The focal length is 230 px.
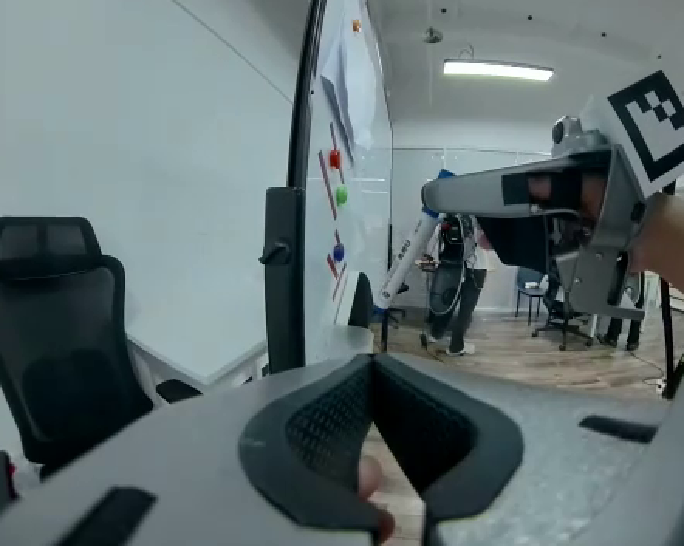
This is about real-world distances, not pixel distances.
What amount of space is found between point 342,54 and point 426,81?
3.71 m

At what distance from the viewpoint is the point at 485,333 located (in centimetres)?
241.7

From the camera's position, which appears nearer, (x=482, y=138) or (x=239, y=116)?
(x=239, y=116)

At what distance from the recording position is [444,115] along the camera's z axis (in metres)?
2.75

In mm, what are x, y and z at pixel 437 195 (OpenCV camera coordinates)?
(69, -55, 153)

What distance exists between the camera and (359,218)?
502 millimetres

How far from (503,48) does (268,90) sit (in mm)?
2982

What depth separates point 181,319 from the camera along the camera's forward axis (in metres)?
1.02

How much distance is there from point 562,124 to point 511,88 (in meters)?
4.11

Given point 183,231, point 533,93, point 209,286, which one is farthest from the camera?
point 533,93

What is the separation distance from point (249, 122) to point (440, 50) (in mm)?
2744

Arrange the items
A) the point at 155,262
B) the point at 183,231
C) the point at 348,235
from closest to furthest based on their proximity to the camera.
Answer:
the point at 348,235, the point at 155,262, the point at 183,231

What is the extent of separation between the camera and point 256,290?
5.153ft

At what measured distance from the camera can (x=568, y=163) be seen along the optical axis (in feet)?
0.28

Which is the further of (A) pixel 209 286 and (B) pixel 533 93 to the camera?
(B) pixel 533 93

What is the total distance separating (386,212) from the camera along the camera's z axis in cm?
109.5

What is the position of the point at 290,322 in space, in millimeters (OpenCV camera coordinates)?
(-48, 47, 218)

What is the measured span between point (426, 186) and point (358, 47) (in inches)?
15.98

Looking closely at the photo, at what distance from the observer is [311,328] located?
0.28 metres

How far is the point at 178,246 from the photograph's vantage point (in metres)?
0.99

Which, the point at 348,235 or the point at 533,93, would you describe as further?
the point at 533,93

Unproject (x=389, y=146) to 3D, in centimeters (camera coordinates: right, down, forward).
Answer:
(23.5, -65.1, 107.1)

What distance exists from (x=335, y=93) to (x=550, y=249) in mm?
297
